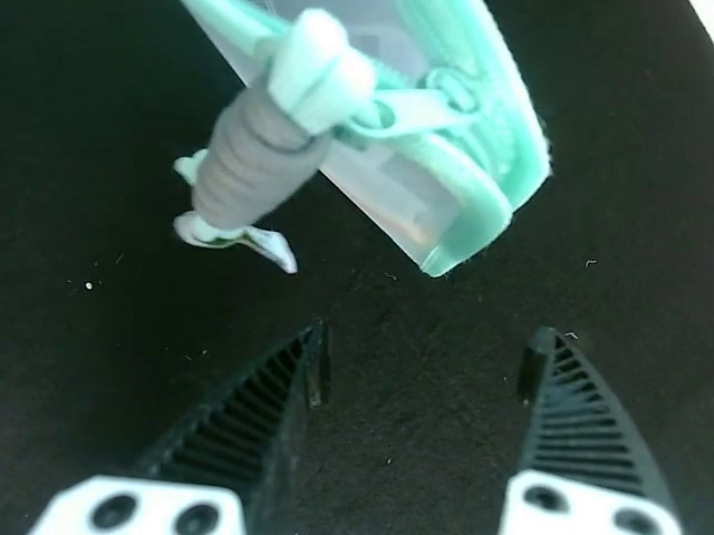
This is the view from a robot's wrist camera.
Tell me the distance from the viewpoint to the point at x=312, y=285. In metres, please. 0.311m
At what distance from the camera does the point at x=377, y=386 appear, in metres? 0.316m
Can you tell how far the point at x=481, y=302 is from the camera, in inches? 13.2in
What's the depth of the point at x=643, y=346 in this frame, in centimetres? 35.8cm
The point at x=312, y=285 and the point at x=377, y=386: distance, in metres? 0.075m
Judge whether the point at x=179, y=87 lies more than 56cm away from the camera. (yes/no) No
